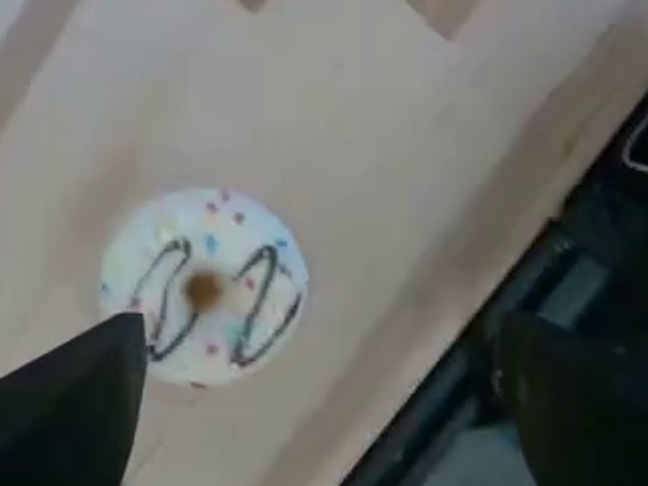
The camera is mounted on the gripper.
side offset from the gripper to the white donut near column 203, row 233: Left 2.7 cm.
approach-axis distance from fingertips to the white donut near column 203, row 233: 5.9 cm.
